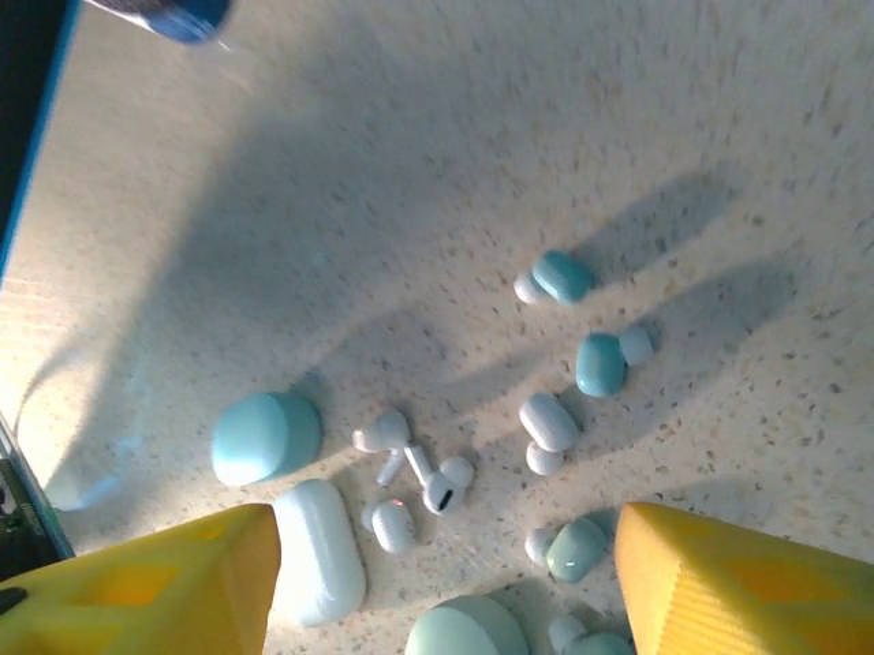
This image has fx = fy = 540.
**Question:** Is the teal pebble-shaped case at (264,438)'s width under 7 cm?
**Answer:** Yes.

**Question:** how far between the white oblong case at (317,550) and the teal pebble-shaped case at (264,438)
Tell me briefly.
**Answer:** Roughly 5.5 cm in a straight line.

